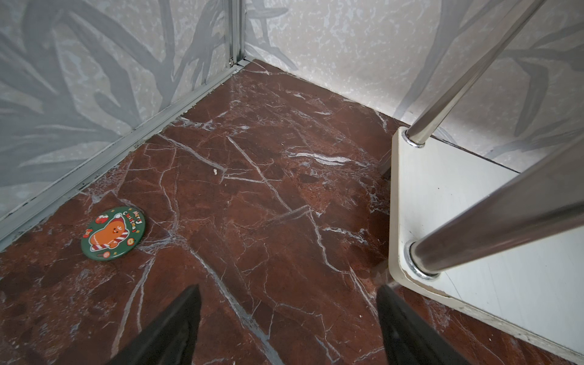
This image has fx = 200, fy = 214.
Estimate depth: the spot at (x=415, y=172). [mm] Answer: 231
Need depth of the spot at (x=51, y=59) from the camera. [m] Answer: 0.216
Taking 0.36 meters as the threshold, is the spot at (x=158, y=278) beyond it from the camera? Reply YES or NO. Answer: NO
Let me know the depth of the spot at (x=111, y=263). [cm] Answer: 18.2
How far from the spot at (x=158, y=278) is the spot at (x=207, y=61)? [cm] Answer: 40.4
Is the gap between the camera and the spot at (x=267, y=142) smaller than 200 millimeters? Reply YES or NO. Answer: NO
